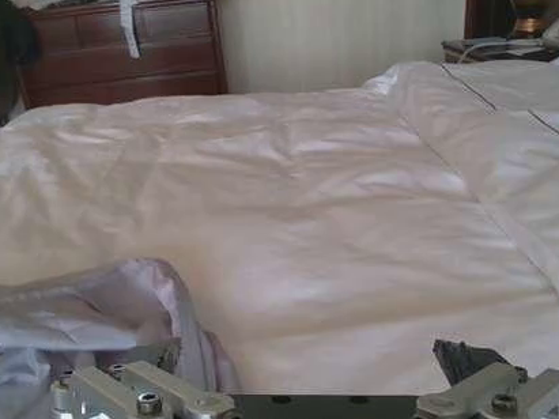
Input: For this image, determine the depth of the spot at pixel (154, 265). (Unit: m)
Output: About 0.607 m from the camera.
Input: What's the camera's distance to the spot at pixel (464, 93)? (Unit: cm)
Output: Maybe 120.4 cm.
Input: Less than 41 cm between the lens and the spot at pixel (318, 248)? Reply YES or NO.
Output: NO
